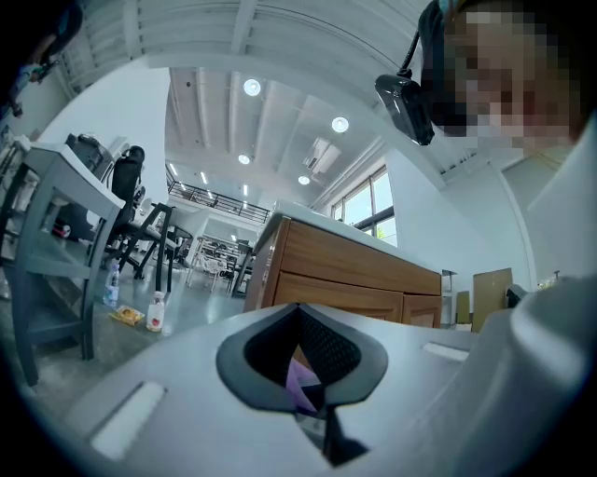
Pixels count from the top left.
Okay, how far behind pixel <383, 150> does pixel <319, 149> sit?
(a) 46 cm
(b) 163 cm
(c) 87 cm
(c) 87 cm
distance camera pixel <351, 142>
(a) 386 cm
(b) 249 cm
(a) 386 cm
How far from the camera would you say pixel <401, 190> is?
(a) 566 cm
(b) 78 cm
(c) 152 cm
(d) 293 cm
(d) 293 cm
